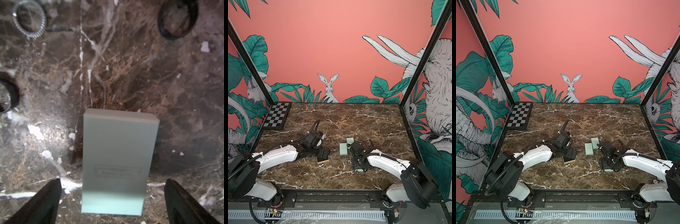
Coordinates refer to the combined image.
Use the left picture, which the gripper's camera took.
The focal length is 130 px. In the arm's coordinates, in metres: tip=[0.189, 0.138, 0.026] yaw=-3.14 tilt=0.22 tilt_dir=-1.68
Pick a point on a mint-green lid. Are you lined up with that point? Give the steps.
Mint-green lid: pixel (118, 155)
Going straight down, the gripper lands at: (112, 185)
Gap right in the picture ≈ 0.004 m
Gap up in the picture ≈ 0.025 m
Picture right, in the arm's axes = (cos(yaw), sin(yaw)) = (cos(-3.14), sin(-3.14)) = (-1.000, -0.002)
Picture up, in the arm's axes = (-sin(yaw), cos(yaw)) = (0.002, -1.000)
Move = gap right · picture right + gap up · picture up = 0.004 · (-1.000, -0.002) + 0.025 · (0.002, -1.000) = (-0.004, -0.025) m
New position = tip + move = (0.189, 0.138) + (-0.004, -0.025) = (0.185, 0.113) m
Length of the move = √((-0.004)² + (-0.025)²) = 0.025 m
Lined up (within 0.02 m)? 0.025 ≥ 0.02, so no
